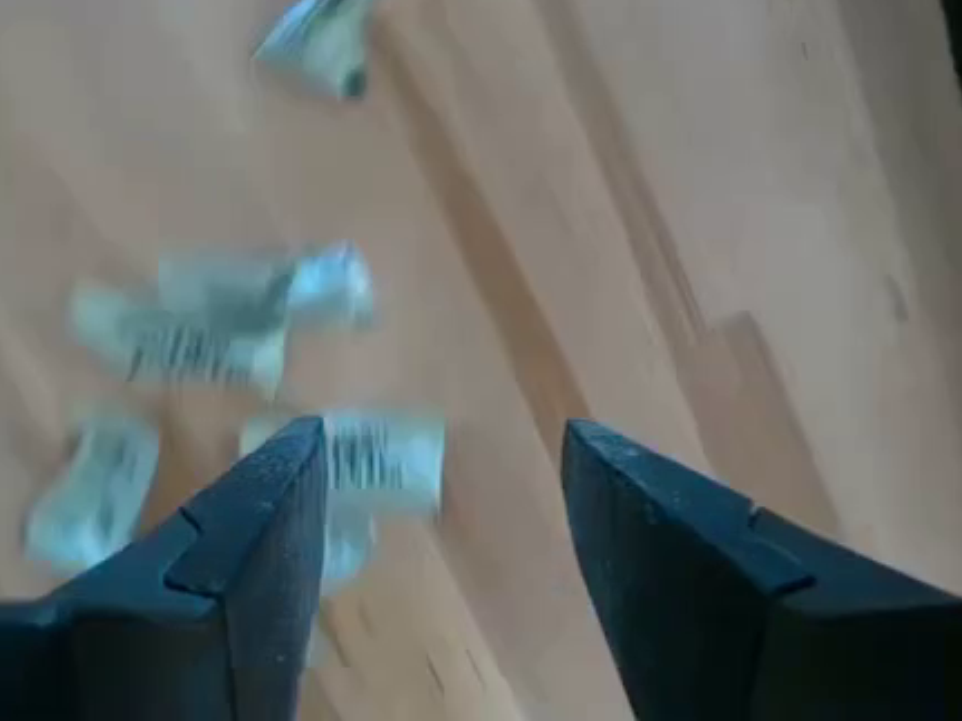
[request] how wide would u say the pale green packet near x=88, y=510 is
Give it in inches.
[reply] 1.0
